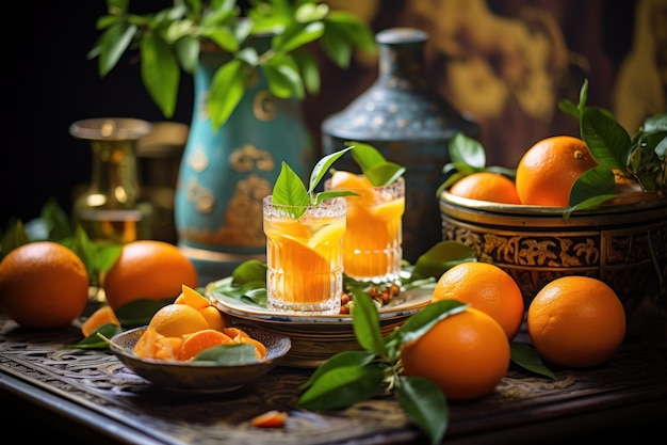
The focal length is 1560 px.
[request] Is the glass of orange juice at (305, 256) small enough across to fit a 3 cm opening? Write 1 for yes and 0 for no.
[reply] 0
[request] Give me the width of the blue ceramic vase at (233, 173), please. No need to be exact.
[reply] That'd be about 12 cm.
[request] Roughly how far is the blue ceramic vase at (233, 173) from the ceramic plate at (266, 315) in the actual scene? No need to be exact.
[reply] That's roughly 31 cm.
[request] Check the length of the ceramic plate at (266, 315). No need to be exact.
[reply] around 17 cm
